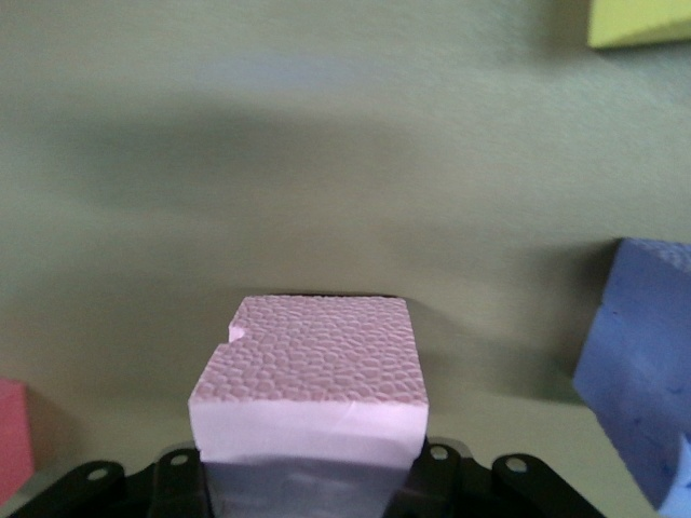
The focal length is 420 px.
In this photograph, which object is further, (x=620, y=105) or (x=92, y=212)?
(x=92, y=212)

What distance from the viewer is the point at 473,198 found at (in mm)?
144

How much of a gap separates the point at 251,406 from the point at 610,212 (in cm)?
13.0

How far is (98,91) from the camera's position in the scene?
0.146m

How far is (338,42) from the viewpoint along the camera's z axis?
13.2cm

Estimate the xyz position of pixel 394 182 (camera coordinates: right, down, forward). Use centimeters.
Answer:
(1.6, -2.7, 14.6)

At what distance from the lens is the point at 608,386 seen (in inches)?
5.50

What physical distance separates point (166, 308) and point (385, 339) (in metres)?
0.097

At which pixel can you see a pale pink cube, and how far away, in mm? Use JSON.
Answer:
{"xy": [312, 378], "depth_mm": 113}

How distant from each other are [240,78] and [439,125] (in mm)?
68

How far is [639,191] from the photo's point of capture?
0.138 metres

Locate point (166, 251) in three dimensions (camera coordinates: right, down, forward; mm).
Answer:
(-72, -3, 165)

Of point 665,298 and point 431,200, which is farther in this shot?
point 431,200

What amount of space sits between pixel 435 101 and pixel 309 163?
0.154 ft

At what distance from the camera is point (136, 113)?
0.482ft

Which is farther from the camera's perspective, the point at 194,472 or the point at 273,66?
the point at 273,66

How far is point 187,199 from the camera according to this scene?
15.6cm

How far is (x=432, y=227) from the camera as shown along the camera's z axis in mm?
150
